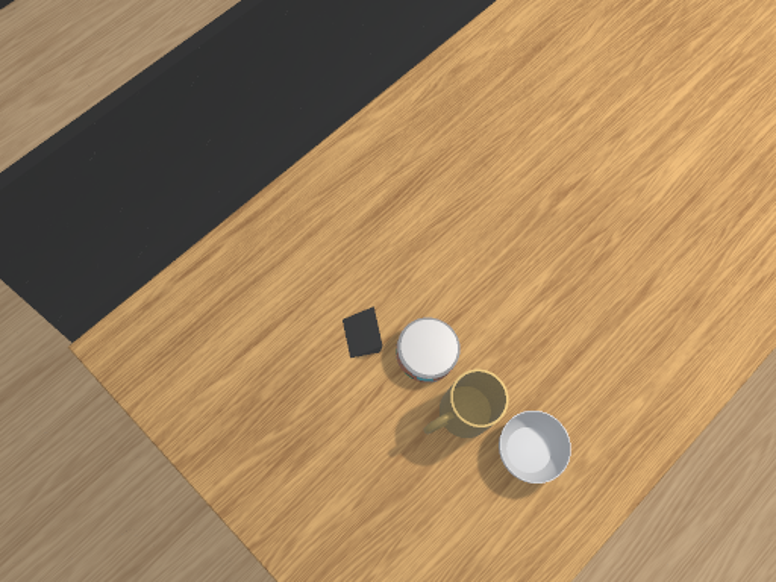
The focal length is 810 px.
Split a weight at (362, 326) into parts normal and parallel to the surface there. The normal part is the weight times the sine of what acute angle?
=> 49 degrees
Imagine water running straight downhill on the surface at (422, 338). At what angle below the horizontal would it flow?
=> 0 degrees
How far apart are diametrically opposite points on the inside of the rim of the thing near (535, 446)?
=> 9.2 centimeters
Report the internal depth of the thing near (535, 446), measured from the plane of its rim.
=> 3.5 centimeters
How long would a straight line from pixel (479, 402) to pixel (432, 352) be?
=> 9.6 centimeters
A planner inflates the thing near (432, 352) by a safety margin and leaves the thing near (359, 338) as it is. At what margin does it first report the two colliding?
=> 2.1 centimeters
